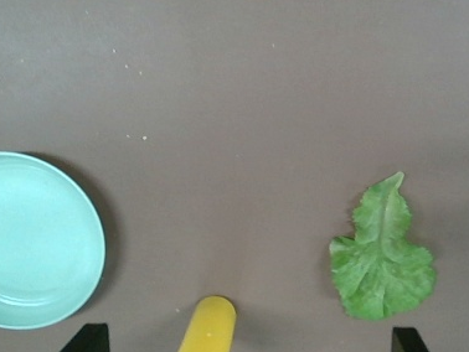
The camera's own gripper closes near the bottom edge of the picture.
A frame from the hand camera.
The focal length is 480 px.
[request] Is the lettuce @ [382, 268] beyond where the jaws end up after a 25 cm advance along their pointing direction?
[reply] Yep.
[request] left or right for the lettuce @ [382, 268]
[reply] Right.
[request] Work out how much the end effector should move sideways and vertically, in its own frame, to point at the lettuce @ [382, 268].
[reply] 12.1 cm to the right, then 10.0 cm down.
